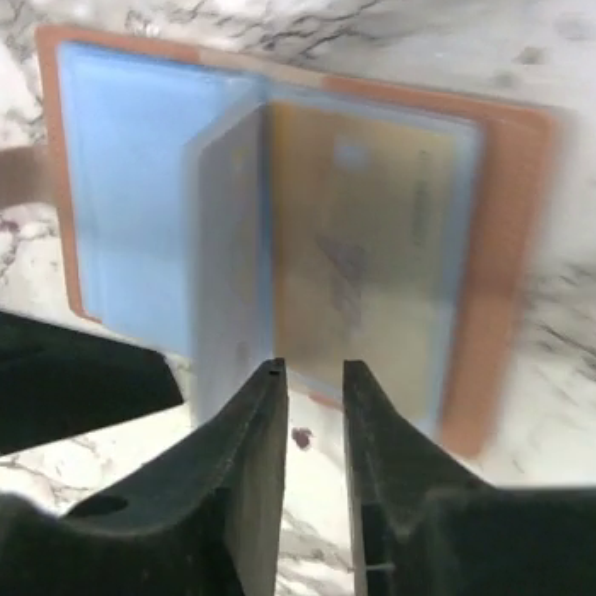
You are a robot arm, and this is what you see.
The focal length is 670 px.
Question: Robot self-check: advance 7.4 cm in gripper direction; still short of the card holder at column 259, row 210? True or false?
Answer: false

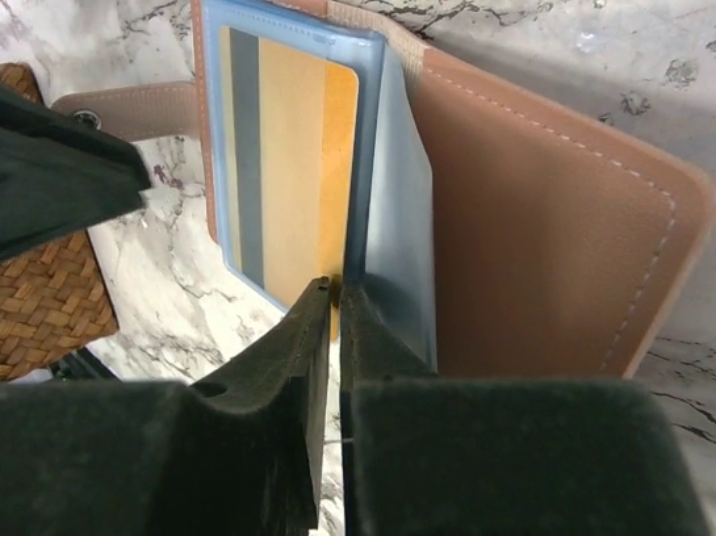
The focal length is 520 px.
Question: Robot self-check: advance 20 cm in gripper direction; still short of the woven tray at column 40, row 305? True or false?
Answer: false

